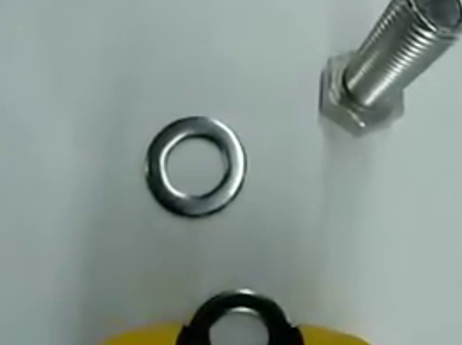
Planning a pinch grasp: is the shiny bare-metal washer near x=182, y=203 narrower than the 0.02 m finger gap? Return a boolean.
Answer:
false
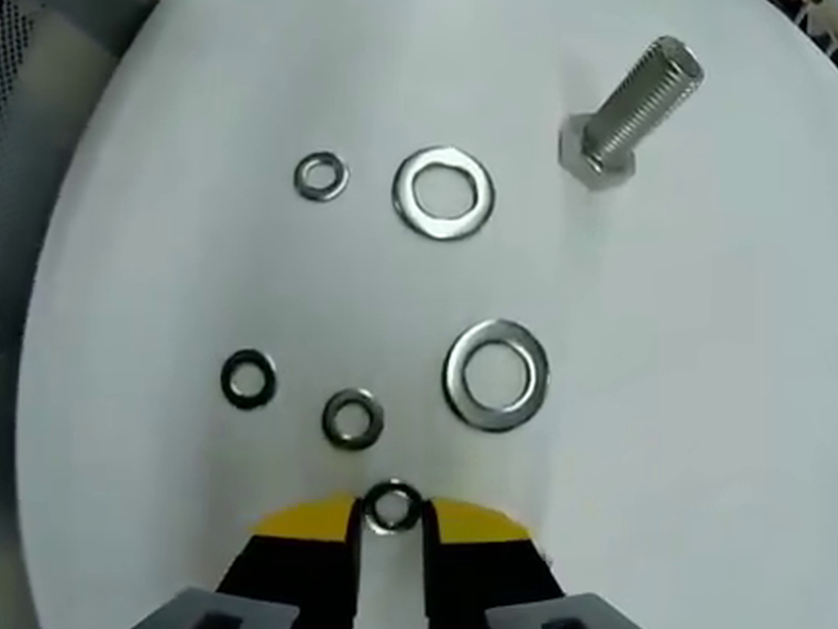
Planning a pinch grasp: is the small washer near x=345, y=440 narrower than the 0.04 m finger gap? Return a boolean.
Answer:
true
